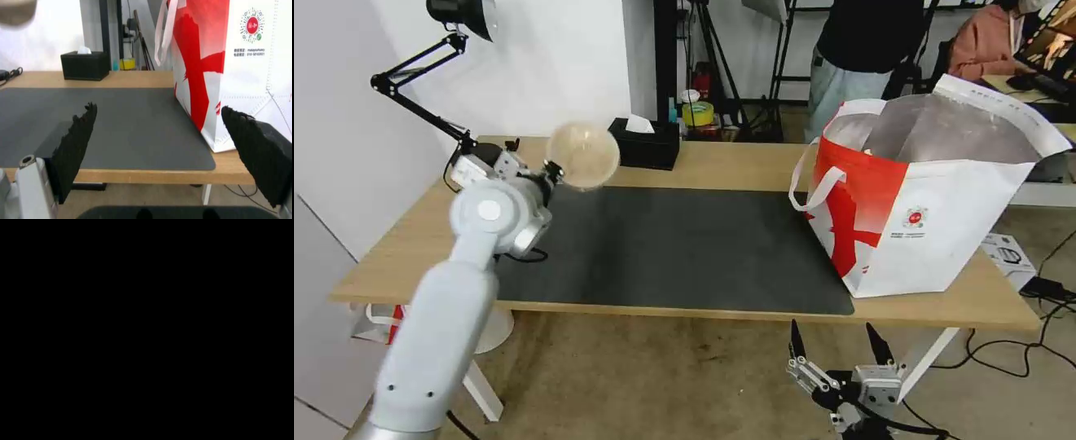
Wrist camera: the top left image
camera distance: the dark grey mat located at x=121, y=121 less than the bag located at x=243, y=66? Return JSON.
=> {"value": false}
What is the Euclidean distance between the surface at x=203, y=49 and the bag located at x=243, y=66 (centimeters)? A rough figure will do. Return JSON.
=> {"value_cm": 8}
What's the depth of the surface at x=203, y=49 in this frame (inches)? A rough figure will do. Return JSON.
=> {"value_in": 12}
